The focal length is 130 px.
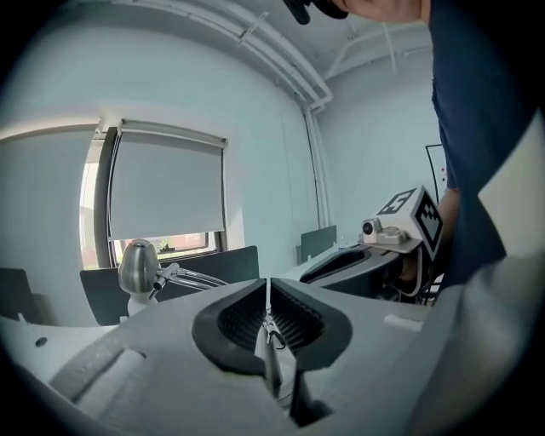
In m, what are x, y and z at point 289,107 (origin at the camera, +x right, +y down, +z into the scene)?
(0.222, -1.339, 1.289)

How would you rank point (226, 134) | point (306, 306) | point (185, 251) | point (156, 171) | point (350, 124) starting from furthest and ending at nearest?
point (350, 124) → point (185, 251) → point (226, 134) → point (156, 171) → point (306, 306)

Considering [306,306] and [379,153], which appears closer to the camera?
[306,306]

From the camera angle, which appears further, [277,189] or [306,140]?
[306,140]

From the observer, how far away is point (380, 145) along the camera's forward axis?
1.153m

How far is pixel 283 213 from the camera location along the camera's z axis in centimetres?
102.9

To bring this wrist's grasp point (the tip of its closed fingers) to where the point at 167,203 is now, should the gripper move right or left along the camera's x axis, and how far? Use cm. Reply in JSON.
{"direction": "left", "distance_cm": 60.5}

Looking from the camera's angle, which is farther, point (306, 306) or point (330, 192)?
point (330, 192)

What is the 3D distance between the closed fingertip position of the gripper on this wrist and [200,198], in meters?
0.817

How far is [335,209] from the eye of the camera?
1566mm

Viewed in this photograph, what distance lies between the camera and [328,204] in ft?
4.876

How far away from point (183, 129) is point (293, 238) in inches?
46.02

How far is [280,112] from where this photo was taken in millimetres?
1142

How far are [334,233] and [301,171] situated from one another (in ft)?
2.677

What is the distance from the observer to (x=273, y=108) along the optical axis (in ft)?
3.506

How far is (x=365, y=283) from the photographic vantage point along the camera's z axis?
3.43 inches

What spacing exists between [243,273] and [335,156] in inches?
68.42

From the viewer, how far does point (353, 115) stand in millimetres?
1287

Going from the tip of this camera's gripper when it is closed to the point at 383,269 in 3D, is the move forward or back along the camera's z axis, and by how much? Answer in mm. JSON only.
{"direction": "back", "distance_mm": 22}

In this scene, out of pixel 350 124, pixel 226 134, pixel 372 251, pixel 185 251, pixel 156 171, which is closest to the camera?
pixel 372 251

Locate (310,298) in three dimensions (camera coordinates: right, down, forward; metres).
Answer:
(0.025, 0.053, 0.073)

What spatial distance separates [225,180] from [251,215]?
1.100 feet

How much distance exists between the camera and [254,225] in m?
0.814

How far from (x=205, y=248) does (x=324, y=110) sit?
239.3cm

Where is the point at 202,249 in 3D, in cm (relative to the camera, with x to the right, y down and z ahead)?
(-60.5, 28.8, 102.4)

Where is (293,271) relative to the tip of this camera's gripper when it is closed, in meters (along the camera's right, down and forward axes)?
(0.152, 0.350, 0.794)

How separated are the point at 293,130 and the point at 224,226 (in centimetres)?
124.4
